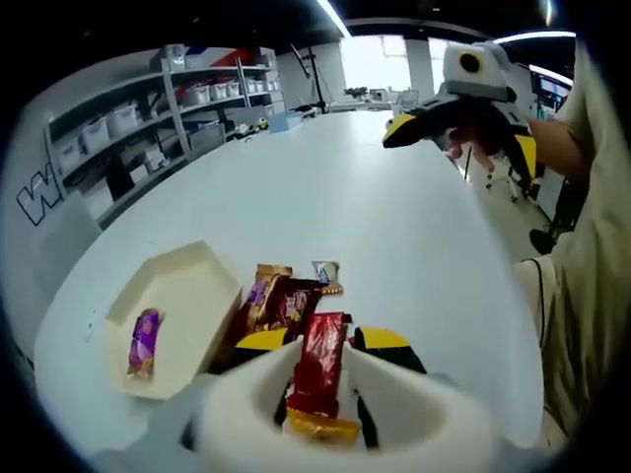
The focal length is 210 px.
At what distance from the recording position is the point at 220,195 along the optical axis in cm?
43.2

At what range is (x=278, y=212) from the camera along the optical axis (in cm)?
32.2

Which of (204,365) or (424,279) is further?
(424,279)

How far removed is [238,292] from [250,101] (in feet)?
13.603

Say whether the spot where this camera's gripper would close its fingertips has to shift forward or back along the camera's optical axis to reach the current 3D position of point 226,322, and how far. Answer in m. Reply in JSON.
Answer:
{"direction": "forward", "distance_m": 0.027}

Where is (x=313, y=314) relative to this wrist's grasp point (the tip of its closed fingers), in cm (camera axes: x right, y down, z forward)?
(-0.2, 0.5, 1.7)

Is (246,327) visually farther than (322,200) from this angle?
No

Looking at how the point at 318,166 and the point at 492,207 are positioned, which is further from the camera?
the point at 492,207

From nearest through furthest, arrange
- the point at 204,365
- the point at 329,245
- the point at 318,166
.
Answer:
the point at 204,365, the point at 329,245, the point at 318,166

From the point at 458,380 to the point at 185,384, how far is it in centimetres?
22.2

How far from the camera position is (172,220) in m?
0.390

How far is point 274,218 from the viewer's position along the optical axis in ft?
1.016

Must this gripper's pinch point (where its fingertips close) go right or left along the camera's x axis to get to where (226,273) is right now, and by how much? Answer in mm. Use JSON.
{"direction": "left", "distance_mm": 90}

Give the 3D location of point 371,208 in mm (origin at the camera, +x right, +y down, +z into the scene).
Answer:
(74, -41, 292)

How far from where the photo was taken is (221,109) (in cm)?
273.8

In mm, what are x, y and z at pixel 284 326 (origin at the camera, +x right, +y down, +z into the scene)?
(-28, 71, 153)

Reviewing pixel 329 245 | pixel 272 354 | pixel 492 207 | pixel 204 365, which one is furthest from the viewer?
pixel 492 207

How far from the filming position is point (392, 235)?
9.43 inches

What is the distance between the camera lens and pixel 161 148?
6.074 feet

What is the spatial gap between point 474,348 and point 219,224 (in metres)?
0.382

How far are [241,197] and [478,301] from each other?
423 millimetres

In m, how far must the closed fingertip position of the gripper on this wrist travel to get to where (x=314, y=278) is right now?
0.082

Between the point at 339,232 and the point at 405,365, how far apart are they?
202mm

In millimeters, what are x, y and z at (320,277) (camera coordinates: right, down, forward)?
(1, 38, 194)

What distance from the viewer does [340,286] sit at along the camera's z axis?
0.626 feet

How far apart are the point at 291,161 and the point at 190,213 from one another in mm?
294

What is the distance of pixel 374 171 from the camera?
1.299ft
